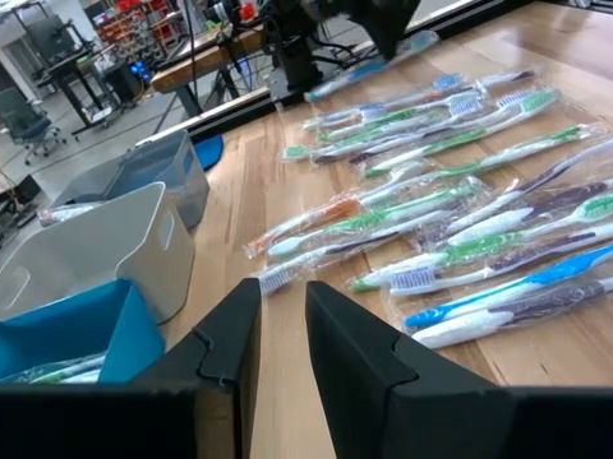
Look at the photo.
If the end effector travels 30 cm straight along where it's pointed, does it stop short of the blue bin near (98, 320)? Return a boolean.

False

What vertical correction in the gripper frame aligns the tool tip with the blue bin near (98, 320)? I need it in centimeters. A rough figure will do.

Down by 14 cm.

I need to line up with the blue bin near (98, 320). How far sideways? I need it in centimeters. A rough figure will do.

Left by 14 cm.

